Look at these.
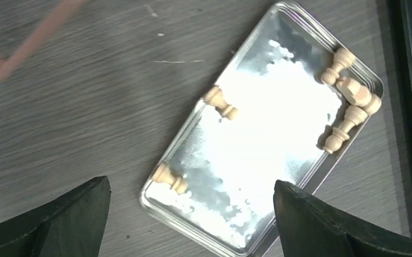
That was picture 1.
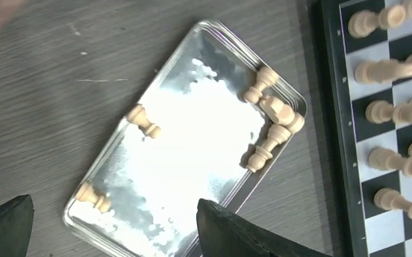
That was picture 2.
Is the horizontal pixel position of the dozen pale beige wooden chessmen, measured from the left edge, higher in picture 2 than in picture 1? no
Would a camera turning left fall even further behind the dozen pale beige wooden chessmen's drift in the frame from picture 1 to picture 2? no
